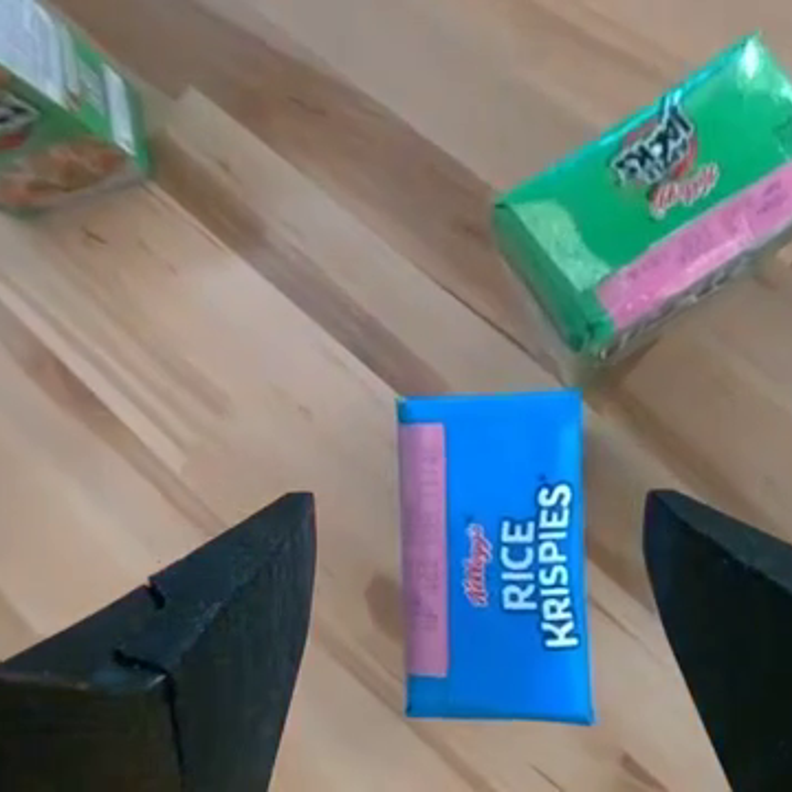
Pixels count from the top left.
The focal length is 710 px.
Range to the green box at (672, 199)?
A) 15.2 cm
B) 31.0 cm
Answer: A
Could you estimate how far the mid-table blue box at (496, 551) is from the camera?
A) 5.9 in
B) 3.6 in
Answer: A
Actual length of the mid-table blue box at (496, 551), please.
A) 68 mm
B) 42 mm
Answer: A
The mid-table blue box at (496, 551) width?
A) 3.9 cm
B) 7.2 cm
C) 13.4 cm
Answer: A
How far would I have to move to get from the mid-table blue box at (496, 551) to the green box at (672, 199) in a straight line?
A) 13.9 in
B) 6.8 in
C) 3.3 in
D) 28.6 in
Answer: C
